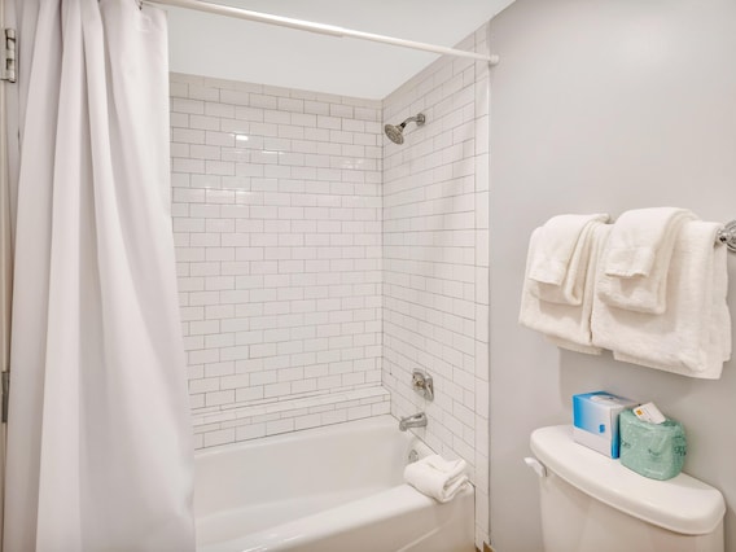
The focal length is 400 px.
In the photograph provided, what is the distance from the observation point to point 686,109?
1.04 m

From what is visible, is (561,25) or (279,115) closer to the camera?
(561,25)

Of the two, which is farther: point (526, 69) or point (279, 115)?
point (279, 115)

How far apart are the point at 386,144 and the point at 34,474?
223cm

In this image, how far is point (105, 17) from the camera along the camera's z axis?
1.09 meters

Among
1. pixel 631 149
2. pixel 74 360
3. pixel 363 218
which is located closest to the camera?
pixel 74 360

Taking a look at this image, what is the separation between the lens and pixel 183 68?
2.00 m

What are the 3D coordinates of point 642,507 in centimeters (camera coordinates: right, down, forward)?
(61, 52, 93)

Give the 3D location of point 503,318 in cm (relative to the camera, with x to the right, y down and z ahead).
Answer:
(54, 17, 163)

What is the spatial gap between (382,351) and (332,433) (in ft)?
1.93

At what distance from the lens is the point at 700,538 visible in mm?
884

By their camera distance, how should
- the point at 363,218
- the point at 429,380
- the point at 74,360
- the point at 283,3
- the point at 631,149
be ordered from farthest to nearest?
1. the point at 363,218
2. the point at 429,380
3. the point at 283,3
4. the point at 631,149
5. the point at 74,360

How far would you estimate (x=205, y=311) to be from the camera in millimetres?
2166

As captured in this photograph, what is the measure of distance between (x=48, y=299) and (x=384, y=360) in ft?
6.19

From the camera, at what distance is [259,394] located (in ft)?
7.54

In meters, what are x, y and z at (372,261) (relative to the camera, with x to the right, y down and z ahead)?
(0.03, -0.09, 2.55)

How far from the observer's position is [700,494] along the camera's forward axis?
0.96 meters

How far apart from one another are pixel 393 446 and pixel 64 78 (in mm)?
2213

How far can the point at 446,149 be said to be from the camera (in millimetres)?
1937

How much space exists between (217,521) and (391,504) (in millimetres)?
1017

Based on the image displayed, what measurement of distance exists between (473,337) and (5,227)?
64.6 inches

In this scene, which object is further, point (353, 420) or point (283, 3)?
point (353, 420)

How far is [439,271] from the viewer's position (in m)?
2.00
